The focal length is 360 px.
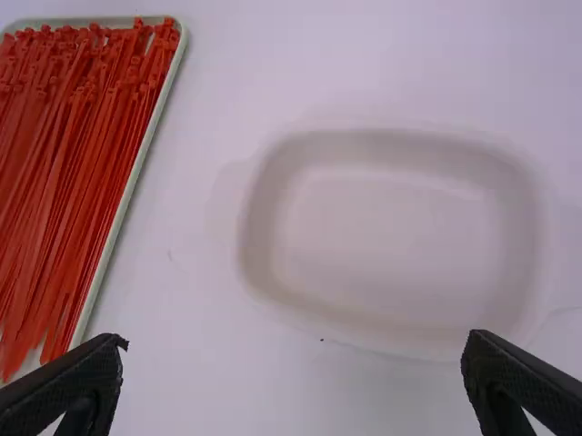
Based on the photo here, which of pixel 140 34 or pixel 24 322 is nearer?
pixel 24 322

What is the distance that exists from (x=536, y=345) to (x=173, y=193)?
29.2 cm

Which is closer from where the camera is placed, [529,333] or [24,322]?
[529,333]

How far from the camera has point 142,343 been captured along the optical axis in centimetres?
28.0

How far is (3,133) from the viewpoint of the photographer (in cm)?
37.9

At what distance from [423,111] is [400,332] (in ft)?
0.566

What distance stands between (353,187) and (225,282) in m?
0.124

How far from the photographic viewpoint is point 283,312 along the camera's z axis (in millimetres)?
223

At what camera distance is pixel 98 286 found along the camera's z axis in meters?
0.298

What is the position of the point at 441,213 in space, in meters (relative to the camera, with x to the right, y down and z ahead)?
(0.106, -0.007, 0.252)

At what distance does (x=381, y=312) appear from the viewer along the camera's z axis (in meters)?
0.242

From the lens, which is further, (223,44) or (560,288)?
(223,44)

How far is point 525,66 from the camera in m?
0.273

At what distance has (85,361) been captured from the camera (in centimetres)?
8.0

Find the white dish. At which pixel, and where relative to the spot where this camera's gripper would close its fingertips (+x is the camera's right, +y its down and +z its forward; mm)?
(391, 235), offset (71, -25, 162)

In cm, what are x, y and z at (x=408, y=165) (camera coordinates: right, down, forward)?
(8.6, -4.2, 26.2)

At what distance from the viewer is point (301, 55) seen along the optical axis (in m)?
0.327

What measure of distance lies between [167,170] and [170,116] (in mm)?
57
